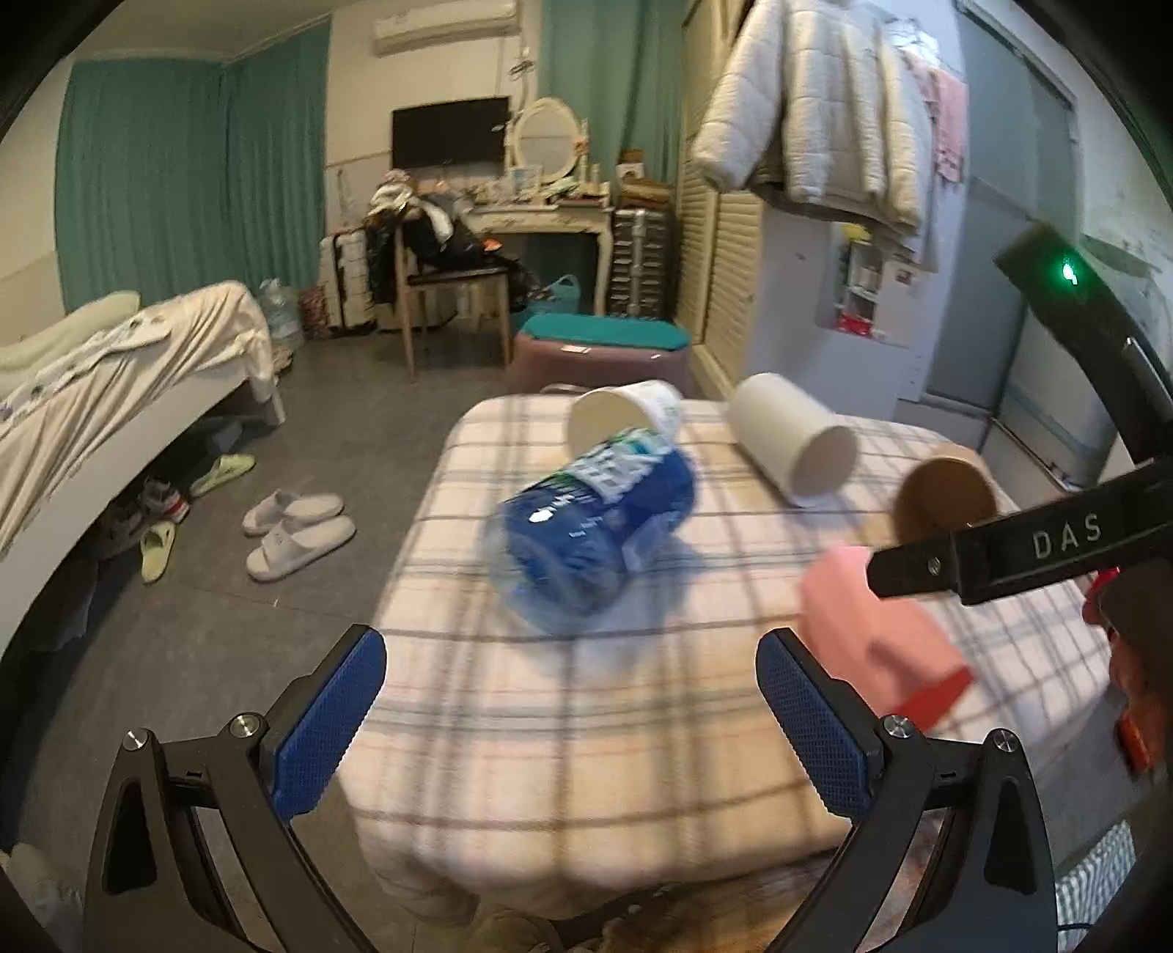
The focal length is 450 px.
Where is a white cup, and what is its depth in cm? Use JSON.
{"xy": [800, 445], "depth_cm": 27.0}
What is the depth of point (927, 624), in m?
0.14
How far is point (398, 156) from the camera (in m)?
1.99
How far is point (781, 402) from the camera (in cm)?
30.2
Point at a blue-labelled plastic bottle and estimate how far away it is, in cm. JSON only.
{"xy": [564, 547], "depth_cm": 18.5}
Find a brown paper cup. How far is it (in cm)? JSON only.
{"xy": [946, 494], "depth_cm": 25.0}
